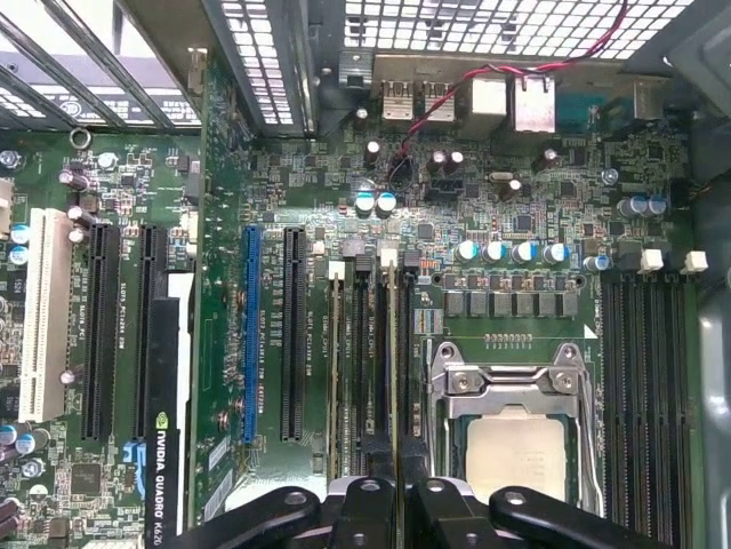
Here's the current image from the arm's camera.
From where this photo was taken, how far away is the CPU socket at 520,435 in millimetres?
194mm.
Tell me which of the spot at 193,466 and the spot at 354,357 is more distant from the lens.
The spot at 354,357.
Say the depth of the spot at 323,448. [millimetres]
196mm.
